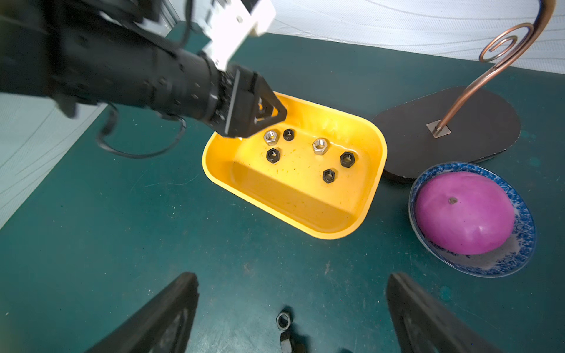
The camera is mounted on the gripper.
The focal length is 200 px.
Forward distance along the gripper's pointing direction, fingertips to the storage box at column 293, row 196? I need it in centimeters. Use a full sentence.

The forward offset of the storage box at column 293, row 196 from the gripper's fingertips along the tool axis is 20.5 centimeters.

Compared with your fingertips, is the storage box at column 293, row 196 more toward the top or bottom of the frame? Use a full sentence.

The storage box at column 293, row 196 is closer to the top edge than the fingertips.

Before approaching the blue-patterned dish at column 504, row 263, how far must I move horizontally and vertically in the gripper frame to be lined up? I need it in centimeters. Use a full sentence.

To center the blue-patterned dish at column 504, row 263 on the tool axis, the gripper moves 21.9 centimeters right and 7.9 centimeters down.

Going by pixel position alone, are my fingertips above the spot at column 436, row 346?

Yes.

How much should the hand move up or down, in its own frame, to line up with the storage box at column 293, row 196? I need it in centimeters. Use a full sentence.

The up/down move of the end effector in its own frame that lines it up with the storage box at column 293, row 196 is 8.4 centimeters down.

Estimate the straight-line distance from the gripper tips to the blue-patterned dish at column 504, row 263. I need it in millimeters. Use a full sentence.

The blue-patterned dish at column 504, row 263 sits 247 millimeters from the gripper's fingertips.

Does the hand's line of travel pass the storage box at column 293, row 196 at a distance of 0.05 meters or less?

no

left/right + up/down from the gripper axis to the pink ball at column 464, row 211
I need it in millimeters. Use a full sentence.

In the end effector's frame, pointing the fingers straight at the pink ball at column 464, row 211 calls for a shift of 178 millimeters right and 34 millimeters down.

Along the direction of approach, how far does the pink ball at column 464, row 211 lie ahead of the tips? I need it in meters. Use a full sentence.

The fingertips would draw level with the pink ball at column 464, row 211 after a forward move of 0.102 meters.

